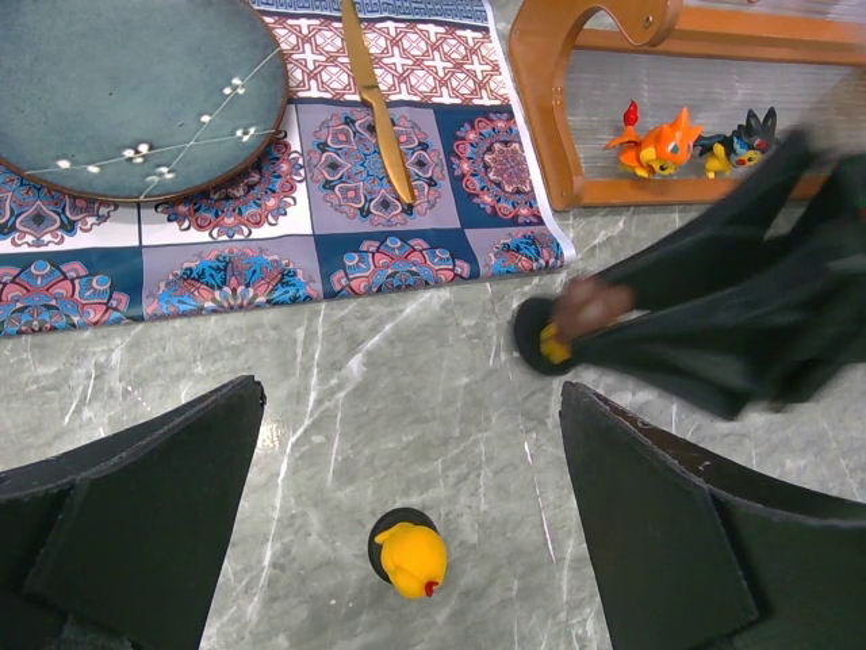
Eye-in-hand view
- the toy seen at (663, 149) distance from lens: 0.407 m
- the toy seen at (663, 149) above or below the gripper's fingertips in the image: Above
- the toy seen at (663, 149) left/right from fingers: Right: 0.182 m
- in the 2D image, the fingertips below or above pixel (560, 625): Above
